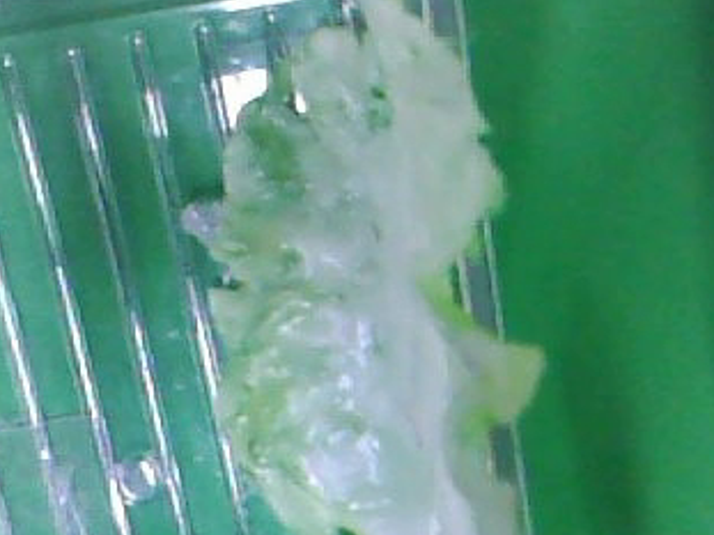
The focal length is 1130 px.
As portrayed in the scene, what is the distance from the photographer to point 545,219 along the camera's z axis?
0.623 feet

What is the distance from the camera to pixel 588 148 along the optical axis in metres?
0.187

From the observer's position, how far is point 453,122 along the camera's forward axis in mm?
112

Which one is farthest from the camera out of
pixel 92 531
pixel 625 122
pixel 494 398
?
pixel 92 531

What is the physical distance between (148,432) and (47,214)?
0.043 meters

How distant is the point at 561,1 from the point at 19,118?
91 mm

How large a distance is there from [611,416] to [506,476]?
0.021 m

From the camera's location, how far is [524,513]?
202mm

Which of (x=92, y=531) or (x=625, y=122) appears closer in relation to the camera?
(x=625, y=122)

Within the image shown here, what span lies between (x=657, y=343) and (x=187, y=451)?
85 millimetres

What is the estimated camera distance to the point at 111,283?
196 mm

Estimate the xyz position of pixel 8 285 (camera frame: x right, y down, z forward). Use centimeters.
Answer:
(-6.1, 0.3, 19.8)

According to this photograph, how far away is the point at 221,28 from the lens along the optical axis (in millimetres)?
185

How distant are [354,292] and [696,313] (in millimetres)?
58

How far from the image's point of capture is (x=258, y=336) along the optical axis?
195mm

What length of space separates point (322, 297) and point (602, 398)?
0.052 m

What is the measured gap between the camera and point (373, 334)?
0.193m

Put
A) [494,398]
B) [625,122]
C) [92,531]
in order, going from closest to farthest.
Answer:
1. [494,398]
2. [625,122]
3. [92,531]

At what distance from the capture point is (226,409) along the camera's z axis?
200 millimetres

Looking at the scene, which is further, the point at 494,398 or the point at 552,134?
the point at 552,134

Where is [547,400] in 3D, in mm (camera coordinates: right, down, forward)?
(33, 23, 197)

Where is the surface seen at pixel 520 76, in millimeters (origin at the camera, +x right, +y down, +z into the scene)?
(26, -31, 185)

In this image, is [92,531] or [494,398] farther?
[92,531]
